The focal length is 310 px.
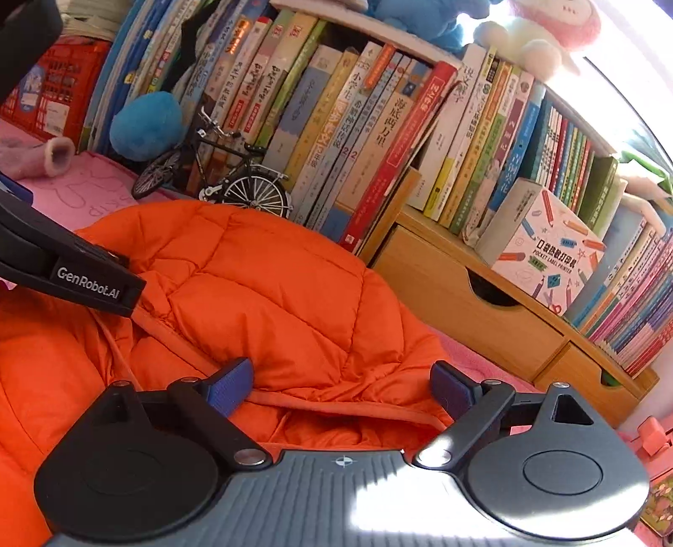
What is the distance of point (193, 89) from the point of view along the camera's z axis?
9.72 inches

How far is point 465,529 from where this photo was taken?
36mm

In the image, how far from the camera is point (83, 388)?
0.074m

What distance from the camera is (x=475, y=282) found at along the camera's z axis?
0.282 meters

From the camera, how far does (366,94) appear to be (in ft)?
0.830

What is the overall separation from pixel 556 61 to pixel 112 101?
48.8 centimetres

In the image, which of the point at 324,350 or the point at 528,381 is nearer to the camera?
the point at 324,350

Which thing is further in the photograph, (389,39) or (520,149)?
(520,149)

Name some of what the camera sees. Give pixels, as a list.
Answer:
- window [631,63]

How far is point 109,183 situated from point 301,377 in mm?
267

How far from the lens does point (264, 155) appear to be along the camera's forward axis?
0.983 ft

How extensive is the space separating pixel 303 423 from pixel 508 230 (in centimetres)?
24.4

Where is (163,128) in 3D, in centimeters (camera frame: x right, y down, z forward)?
(-16.9, -15.0, 23.1)

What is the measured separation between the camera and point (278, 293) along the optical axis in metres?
0.184

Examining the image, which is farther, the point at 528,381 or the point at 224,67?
the point at 528,381

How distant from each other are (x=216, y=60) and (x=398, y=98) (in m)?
0.188

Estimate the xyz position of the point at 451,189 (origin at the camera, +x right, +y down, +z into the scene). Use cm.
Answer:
(11.5, -10.8, 31.3)

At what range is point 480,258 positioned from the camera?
0.282 meters
